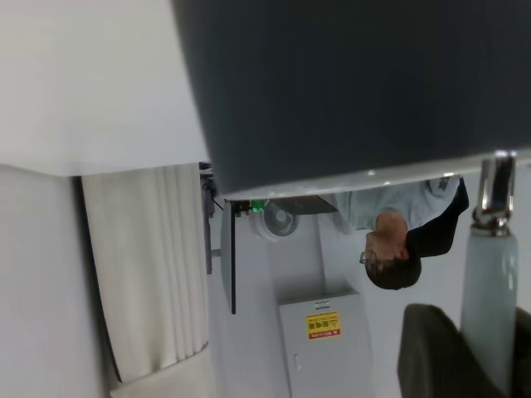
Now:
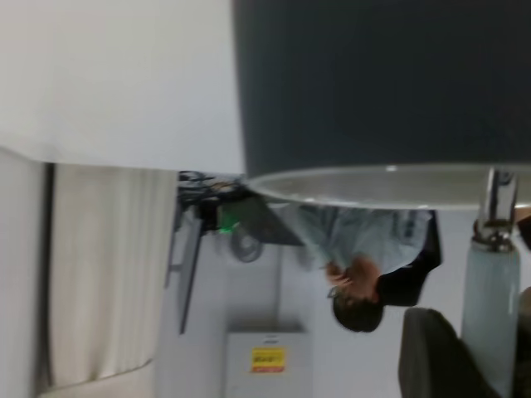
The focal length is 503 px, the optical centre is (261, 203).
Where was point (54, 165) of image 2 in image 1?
[80, 178]
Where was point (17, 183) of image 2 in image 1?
[50, 202]
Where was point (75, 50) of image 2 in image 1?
[72, 74]
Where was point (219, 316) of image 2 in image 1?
[267, 291]
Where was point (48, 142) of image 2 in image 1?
[69, 159]
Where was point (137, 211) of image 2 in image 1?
[166, 206]
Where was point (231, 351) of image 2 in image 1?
[286, 323]
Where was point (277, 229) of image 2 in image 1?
[307, 198]
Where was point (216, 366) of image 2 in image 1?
[274, 339]
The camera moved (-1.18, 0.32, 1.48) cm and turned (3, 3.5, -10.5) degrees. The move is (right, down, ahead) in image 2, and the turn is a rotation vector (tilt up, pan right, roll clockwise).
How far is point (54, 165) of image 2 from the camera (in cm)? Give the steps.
Match in image 1: (80, 178)
Lens distortion: small
With the camera's turn undone = (80, 178) rotated by (-3, -3.5, 10.5) degrees = (51, 168)
Shift in x = 51 - 54 = -3 px, too small to triangulate
Depth by eye ≈ 75.1 cm
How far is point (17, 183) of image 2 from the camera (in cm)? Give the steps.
Match in image 1: (50, 202)
Lens distortion: small
With the camera's turn undone = (50, 202) rotated by (-3, -3.5, 10.5) degrees = (15, 186)
Shift in y = 186 - 183 = 3 px, too small to triangulate
Depth by eye ≈ 63.2 cm
